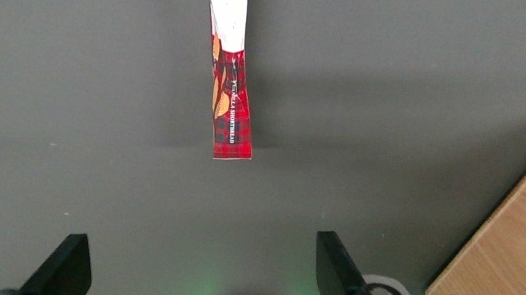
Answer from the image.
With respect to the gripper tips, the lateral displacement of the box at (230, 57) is 1.5 centimetres right.
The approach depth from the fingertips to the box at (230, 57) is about 22.5 centimetres.
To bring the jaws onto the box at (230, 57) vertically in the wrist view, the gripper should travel 6.9 centimetres up.
